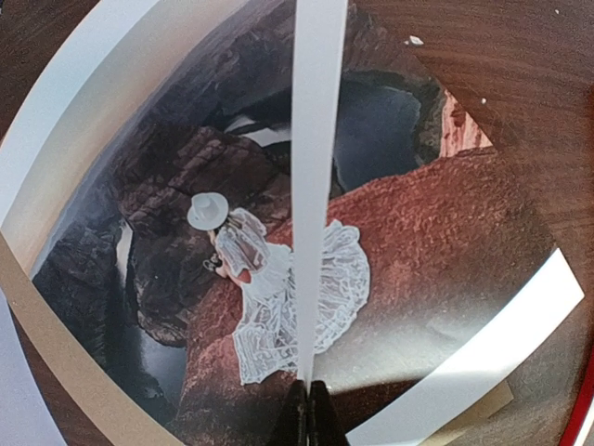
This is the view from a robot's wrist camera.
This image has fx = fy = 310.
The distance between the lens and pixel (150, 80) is 16.0 centimetres.
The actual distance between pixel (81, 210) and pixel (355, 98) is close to 18.7 centimetres.
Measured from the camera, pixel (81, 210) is 17.3 centimetres away.
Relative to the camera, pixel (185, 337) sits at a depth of 18.0 centimetres.
